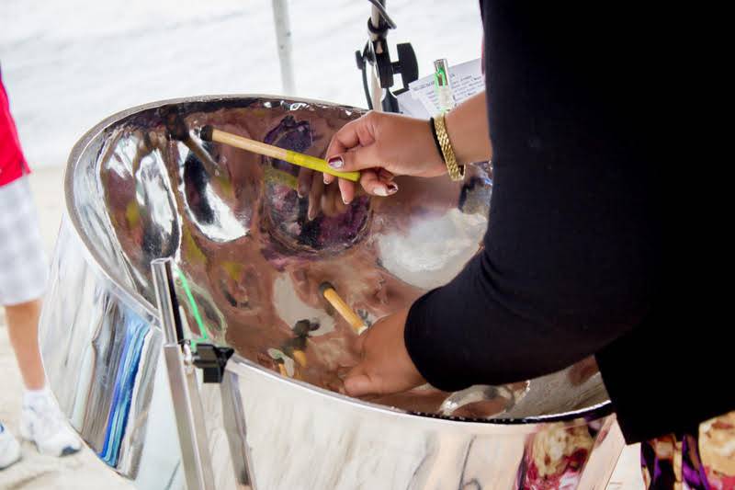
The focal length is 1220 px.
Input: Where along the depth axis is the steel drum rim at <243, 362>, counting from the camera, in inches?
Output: 43.4 in.
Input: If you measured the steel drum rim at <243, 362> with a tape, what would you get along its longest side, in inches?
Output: 22.1 in.
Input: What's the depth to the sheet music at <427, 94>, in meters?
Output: 1.931 m.
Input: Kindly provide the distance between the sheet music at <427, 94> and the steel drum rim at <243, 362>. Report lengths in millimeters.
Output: 920 mm.
